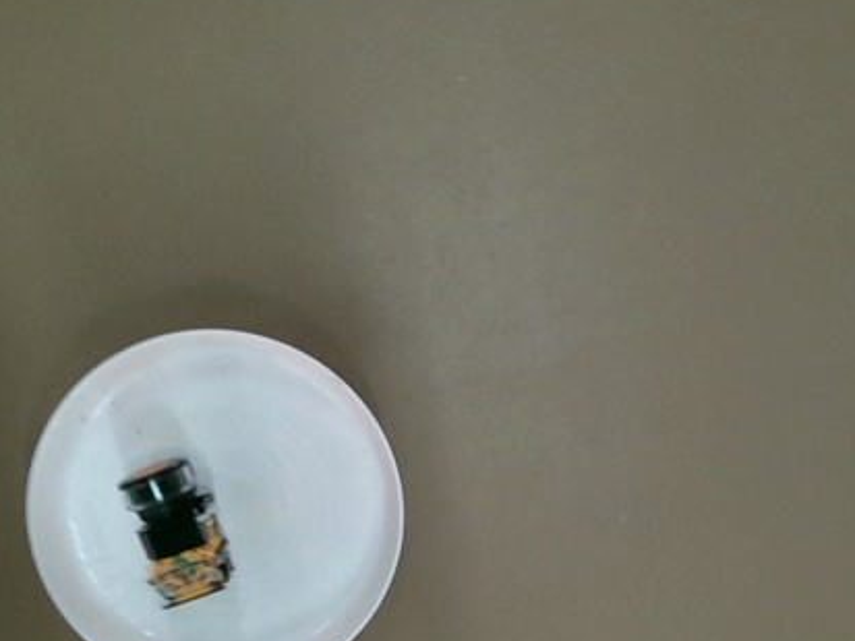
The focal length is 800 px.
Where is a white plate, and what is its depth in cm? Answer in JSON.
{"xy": [292, 453], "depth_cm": 40.7}
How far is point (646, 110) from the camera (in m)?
0.403
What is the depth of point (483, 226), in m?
0.405
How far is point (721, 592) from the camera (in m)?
0.434
